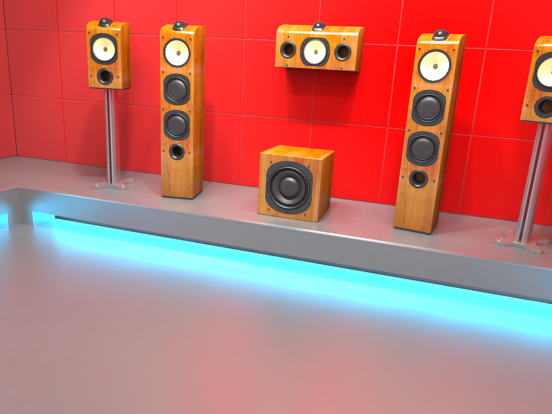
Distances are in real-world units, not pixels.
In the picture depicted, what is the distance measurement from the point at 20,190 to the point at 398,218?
7.73 ft

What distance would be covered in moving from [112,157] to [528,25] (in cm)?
261

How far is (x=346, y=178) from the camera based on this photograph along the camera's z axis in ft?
10.5

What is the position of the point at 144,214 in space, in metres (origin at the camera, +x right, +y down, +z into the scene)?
(-0.78, 0.04, 2.81)

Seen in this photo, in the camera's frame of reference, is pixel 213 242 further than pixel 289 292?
Yes

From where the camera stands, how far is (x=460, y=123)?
2900mm

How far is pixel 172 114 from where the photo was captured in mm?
2858

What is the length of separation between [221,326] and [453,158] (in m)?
1.81

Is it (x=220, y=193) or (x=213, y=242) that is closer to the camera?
(x=213, y=242)

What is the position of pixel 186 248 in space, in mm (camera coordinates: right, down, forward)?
(-537, 248, 2878)

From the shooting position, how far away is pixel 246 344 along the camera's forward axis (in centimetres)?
190

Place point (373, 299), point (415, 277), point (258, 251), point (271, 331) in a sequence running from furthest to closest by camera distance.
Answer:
point (258, 251)
point (415, 277)
point (373, 299)
point (271, 331)

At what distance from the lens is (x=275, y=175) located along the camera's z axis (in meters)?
2.70

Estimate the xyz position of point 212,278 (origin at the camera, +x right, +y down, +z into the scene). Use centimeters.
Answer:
(-33, 37, 248)

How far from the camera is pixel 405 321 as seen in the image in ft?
7.09

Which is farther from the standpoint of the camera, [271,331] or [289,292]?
[289,292]

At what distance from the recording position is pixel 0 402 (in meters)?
1.51

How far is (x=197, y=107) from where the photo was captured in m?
2.91

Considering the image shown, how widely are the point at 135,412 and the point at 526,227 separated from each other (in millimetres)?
2043

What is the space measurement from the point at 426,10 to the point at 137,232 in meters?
2.23

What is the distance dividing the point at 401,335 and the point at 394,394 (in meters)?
0.42

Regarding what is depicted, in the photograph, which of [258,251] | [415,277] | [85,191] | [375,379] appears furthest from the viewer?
[85,191]

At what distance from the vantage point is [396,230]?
2622 millimetres
